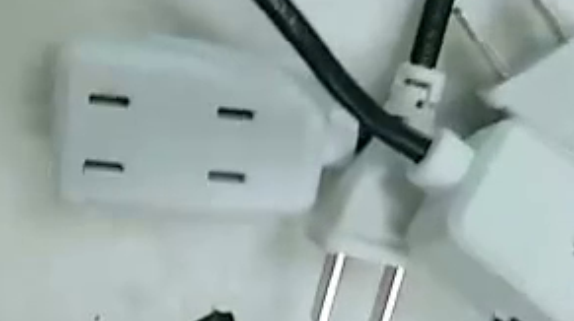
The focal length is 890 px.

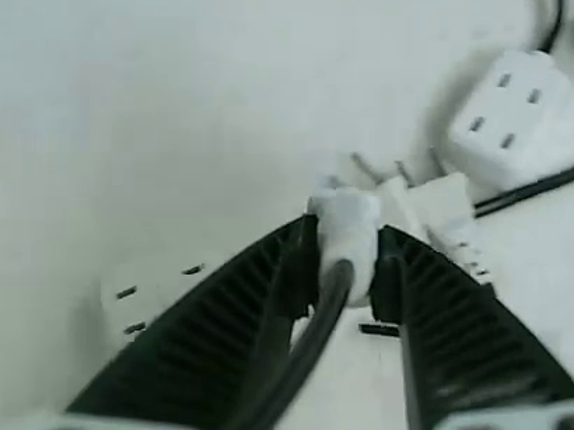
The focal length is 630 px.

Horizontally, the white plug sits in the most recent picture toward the right.
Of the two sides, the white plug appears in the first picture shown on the left.
